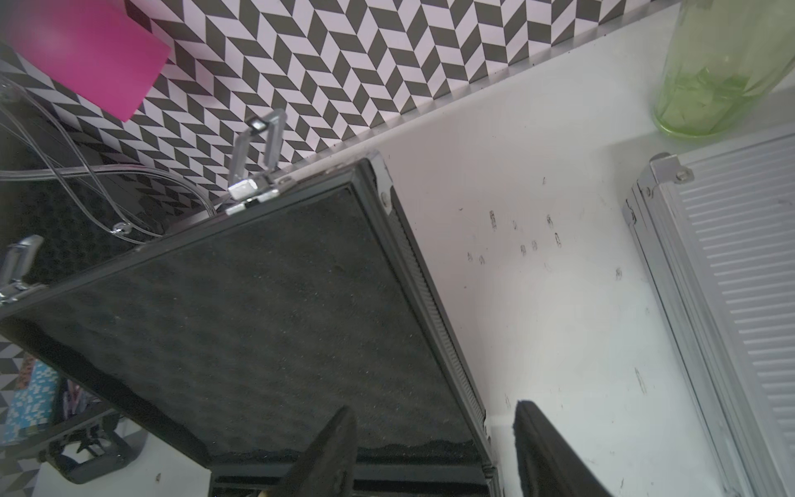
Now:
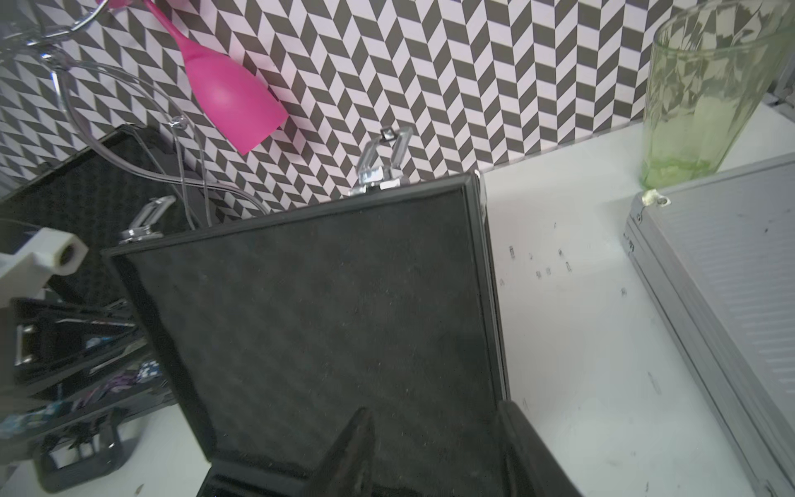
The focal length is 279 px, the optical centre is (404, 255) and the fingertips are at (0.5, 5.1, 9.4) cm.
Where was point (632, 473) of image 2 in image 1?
[609, 471]
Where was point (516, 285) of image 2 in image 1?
[499, 264]
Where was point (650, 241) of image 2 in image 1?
[657, 224]
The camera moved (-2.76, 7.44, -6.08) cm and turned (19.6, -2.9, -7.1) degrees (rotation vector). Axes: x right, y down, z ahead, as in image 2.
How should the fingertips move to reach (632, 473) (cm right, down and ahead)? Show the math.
In image 1: (609, 471)
Lens distortion: small
Without the rotation = (609, 471) rotated by (-19.6, 2.9, 7.1) degrees = (693, 759)
Parallax in y = 759 - 473 = 286 px
Pixels from centre = 759 - 255 = 504 px
Depth = (focal length × move down - pixels from centre × move ahead) / parallax = (279 × 7.44 - 504 × (-6.08)) / 286 = (2075.76 - (-3064.32)) / 286 = 5140.08 / 286 = 18.0 cm
Right of the camera ≈ 14.8 cm
Down from the camera ≈ 13.2 cm
From the fingertips = (right, down, depth) - fingertips = (14.8, 13.2, 18.0) - (0.5, 5.1, 9.4) = (14.3, 8.1, 8.6) cm
Between the fingers? no
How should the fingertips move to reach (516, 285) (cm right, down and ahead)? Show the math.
In image 1: (499, 264)
Lens distortion: small
Without the rotation = (499, 264) rotated by (-19.6, 2.9, 7.1) degrees = (515, 380)
Parallax in y = 380 - 285 = 95 px
Pixels from centre = 380 - 255 = 125 px
Depth = (focal length × move down - pixels from centre × move ahead) / parallax = (279 × 7.44 - 125 × (-6.08)) / 95 = (2075.76 - (-760)) / 95 = 2835.76 / 95 = 29.9 cm
Right of the camera ≈ 12.1 cm
Down from the camera ≈ 3.0 cm
From the fingertips = (right, down, depth) - fingertips = (12.1, 3.0, 29.9) - (0.5, 5.1, 9.4) = (11.6, -2.1, 20.5) cm
Between the fingers? no
